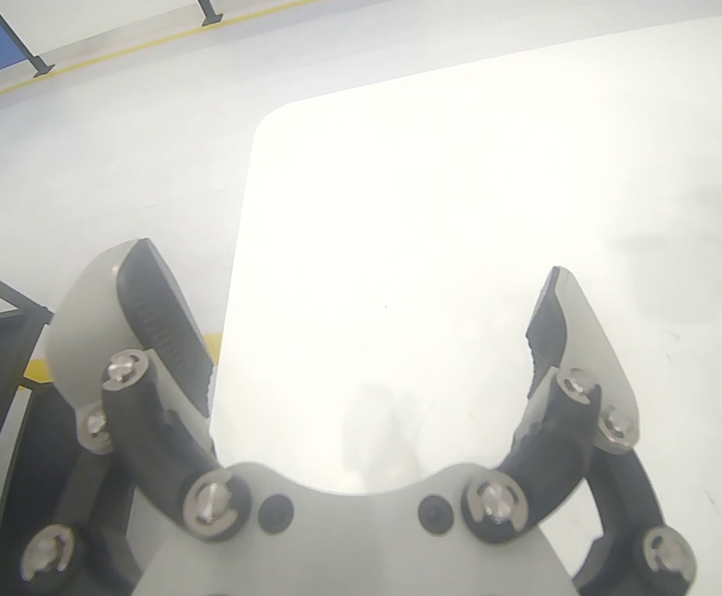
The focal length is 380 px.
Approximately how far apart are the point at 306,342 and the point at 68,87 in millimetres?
3389

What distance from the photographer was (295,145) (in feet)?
1.354

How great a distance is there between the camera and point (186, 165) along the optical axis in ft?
5.532

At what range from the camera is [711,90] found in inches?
12.56

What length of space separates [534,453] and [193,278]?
4.647 feet

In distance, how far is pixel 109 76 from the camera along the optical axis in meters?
2.404

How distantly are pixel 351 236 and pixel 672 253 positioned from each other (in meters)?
0.240

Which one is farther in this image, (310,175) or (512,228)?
(310,175)

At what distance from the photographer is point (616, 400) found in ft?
0.291

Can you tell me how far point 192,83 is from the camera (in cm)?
207.9

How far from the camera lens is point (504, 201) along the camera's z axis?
311mm

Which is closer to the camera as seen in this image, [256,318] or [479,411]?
[479,411]

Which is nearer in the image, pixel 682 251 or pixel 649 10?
pixel 682 251

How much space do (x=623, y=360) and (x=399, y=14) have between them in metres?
2.441

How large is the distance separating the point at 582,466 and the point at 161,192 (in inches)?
73.75

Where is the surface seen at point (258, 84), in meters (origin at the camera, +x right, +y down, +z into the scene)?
(-0.562, -1.153, 1.918)

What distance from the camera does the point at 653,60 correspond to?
35.3cm

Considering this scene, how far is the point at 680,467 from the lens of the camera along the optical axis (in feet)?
0.649

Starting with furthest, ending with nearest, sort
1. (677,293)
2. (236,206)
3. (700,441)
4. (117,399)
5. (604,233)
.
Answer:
(236,206) → (604,233) → (677,293) → (700,441) → (117,399)

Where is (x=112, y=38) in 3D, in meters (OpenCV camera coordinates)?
(-1.940, -1.996, 2.616)

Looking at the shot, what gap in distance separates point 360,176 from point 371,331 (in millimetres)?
168

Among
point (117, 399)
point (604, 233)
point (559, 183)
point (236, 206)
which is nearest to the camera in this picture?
point (117, 399)

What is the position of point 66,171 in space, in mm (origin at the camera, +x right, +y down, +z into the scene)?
(-1574, -664, 1893)
